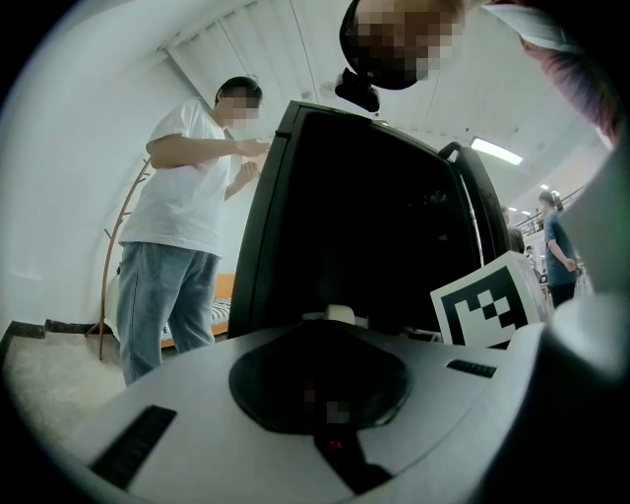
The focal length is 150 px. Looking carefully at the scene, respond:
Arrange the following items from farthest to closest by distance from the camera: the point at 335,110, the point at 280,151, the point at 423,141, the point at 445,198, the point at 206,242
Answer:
the point at 423,141 → the point at 206,242 → the point at 445,198 → the point at 335,110 → the point at 280,151

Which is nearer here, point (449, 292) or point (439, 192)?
point (449, 292)

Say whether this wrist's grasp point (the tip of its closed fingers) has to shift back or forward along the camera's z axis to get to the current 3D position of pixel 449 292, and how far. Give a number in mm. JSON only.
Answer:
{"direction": "back", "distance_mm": 20}

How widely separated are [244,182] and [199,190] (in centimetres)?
21.3

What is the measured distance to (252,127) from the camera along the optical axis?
5.955 feet

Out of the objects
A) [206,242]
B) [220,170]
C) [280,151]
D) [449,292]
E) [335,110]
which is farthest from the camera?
[220,170]

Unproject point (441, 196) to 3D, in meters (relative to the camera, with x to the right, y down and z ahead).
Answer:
(0.260, -0.108, 0.242)

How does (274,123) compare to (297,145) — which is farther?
(274,123)

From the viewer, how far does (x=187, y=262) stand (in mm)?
315

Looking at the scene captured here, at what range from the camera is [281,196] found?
14.1 cm

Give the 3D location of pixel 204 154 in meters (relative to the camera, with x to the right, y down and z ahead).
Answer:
(-0.322, -0.277, 0.330)

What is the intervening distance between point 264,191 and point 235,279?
3.47 inches

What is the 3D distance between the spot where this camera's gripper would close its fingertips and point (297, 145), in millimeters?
192

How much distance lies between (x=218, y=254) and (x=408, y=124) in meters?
2.60

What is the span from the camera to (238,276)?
0.392 feet

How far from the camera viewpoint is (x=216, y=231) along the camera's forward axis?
1.370ft

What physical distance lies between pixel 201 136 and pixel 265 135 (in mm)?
2245

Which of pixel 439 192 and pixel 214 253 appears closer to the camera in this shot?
pixel 439 192

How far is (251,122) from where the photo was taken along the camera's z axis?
5.667ft

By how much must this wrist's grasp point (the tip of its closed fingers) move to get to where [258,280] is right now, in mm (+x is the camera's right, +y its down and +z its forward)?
(-56, -26, 12)

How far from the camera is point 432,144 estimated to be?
1581 mm

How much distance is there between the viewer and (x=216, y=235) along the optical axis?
41.7 cm

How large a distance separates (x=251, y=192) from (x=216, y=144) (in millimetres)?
2497

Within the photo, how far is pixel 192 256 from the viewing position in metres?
0.33

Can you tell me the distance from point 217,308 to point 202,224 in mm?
1270

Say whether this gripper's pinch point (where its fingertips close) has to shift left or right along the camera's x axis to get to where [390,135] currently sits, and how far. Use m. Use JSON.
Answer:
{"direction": "right", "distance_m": 0.121}

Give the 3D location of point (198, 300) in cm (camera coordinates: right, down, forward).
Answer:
(-38.3, 17.2, 40.1)
